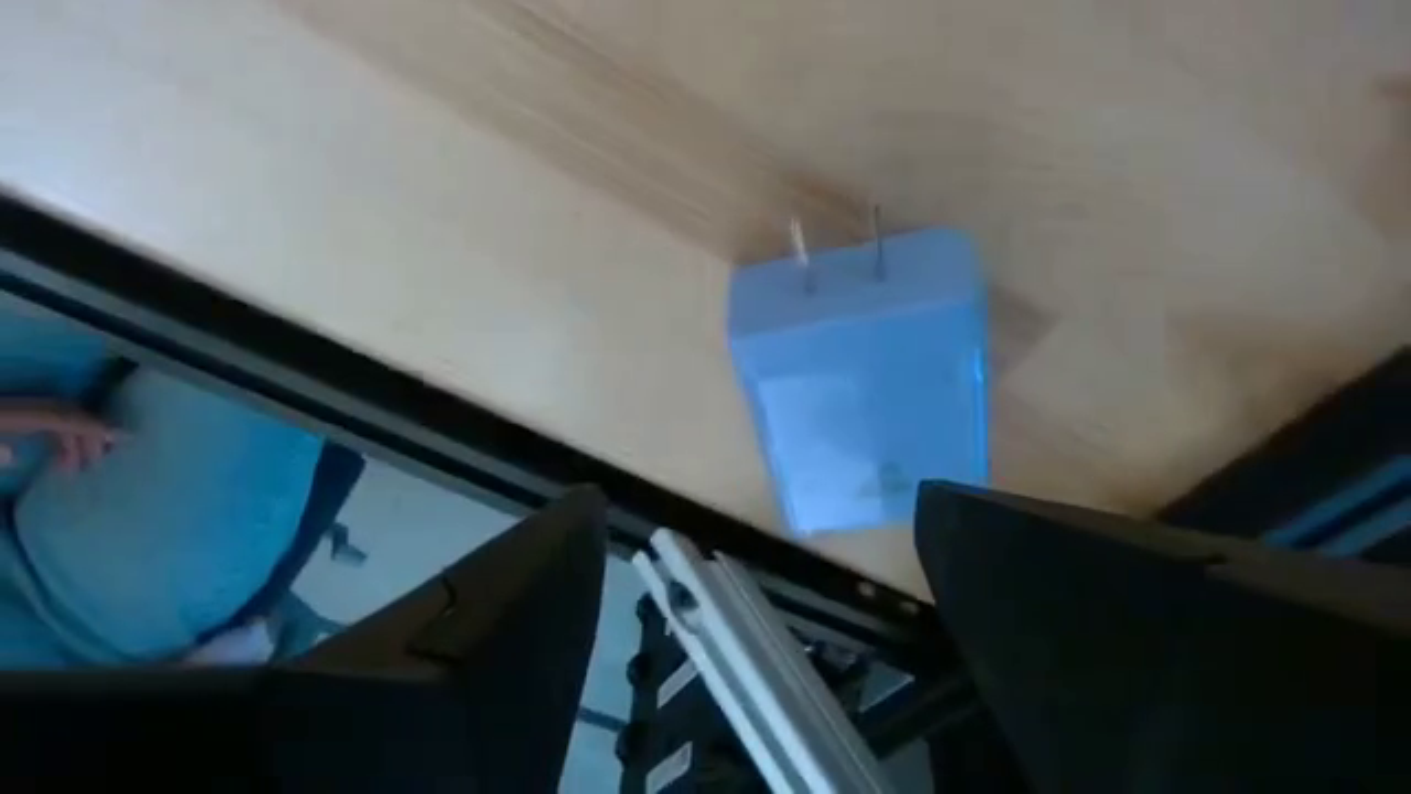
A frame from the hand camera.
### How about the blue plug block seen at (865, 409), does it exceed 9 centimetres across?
nope

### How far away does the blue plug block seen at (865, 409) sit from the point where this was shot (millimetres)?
roughly 134 millimetres

